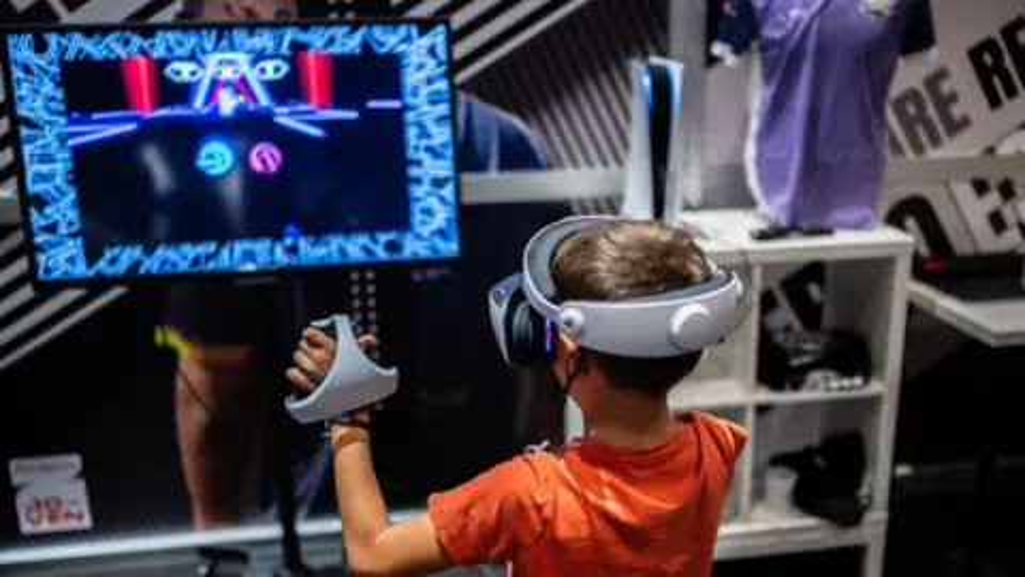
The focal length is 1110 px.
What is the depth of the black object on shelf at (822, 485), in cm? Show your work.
Edges: (768, 463), (865, 463)
Actual size: about 24.8 cm
Size in pixels = 865 - 768 = 97 px
Distance from the camera = focal length * actual size / size in pixels = 1110 * 24.8 / 97 = 283.8 cm
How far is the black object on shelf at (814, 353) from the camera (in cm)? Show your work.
Edges: (758, 356), (871, 361)
Actual size: about 28.1 cm
Size in pixels = sqrt((871 - 758)^2 + (361 - 356)^2) = 113 px
Distance from the camera = focal length * actual size / size in pixels = 1110 * 28.1 / 113 = 276.0 cm
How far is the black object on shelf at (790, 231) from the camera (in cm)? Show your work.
Edges: (749, 235), (832, 228)
Actual size: about 19.4 cm
Size in pixels = sqrt((832 - 749)^2 + (235 - 228)^2) = 83 px
Distance from the camera = focal length * actual size / size in pixels = 1110 * 19.4 / 83 = 259.4 cm
